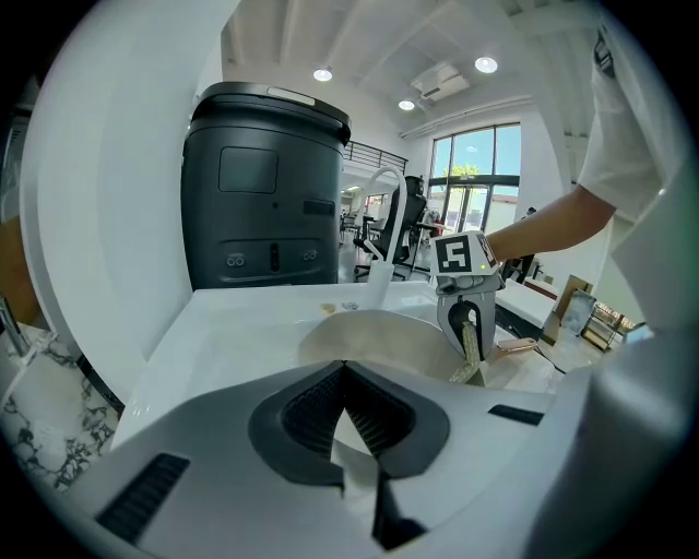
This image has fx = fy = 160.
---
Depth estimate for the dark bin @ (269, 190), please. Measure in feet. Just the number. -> 1.3
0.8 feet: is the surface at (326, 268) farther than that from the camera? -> Yep
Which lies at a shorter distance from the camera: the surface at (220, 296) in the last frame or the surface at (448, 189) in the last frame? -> surface at (220, 296) in the last frame
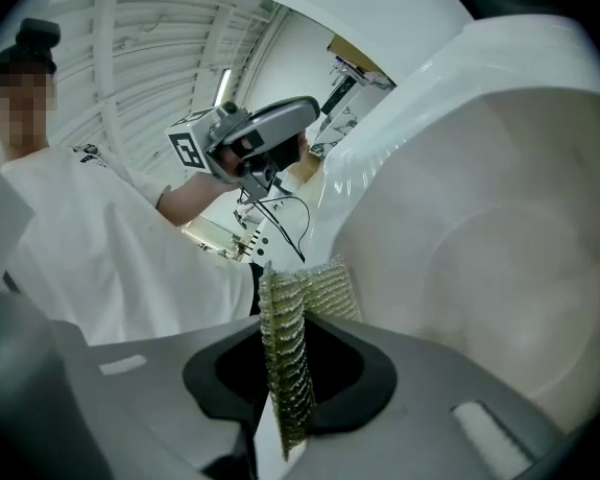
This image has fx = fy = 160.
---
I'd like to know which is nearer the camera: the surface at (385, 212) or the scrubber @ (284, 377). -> scrubber @ (284, 377)
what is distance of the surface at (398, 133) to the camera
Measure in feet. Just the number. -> 0.7
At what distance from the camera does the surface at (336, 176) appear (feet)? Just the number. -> 1.0
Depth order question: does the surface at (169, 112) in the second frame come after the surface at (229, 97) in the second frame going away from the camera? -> Nope
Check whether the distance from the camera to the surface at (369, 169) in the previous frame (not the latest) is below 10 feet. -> Nope
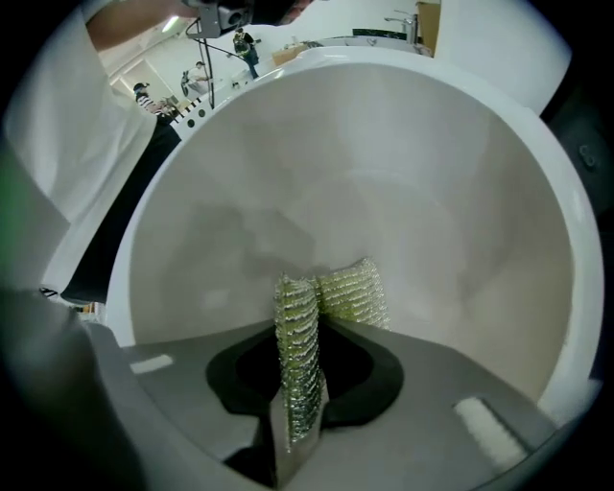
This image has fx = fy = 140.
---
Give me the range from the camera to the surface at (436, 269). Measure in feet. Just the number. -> 0.4
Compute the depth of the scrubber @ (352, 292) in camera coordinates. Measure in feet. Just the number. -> 0.4
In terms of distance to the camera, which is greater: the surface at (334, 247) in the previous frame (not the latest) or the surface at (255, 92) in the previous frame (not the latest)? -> surface at (255, 92) in the previous frame (not the latest)
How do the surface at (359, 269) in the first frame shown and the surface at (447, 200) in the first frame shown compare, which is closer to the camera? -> surface at (359, 269) in the first frame shown
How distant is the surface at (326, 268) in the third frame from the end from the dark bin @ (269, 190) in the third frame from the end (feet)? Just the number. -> 1.0
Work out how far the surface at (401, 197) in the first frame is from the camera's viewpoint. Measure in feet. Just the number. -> 1.1
